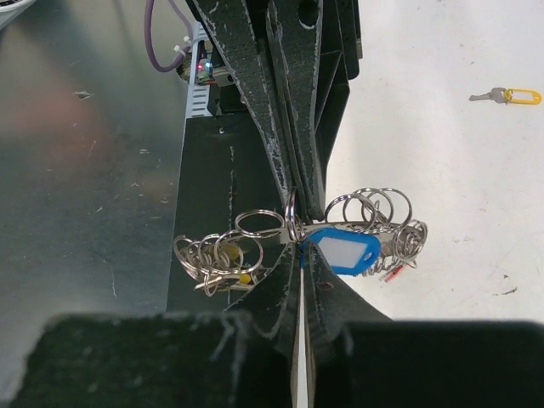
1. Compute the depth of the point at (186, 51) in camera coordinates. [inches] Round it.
Approximately 22 inches.
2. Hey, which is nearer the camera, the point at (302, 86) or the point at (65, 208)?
Going with the point at (302, 86).
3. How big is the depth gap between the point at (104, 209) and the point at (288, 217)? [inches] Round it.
Close to 12 inches.
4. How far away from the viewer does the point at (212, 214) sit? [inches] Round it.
17 inches from the camera.
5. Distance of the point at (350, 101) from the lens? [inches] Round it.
19 inches or so.
